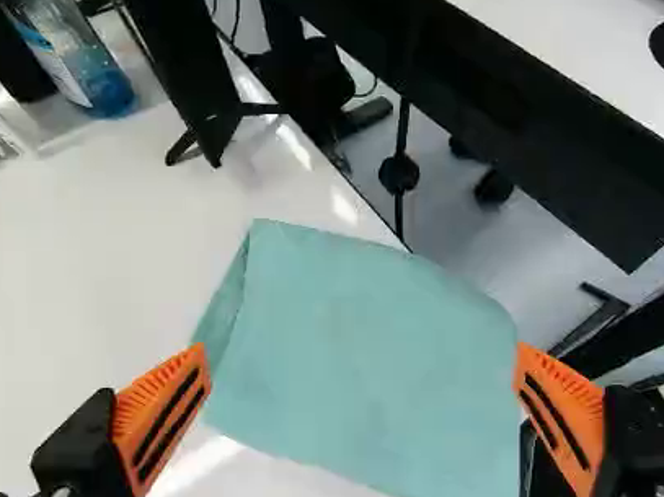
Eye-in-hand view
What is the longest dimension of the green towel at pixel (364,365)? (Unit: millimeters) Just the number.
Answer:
274
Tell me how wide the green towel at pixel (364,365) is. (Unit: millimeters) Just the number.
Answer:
188
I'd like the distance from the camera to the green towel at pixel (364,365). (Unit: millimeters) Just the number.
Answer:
316
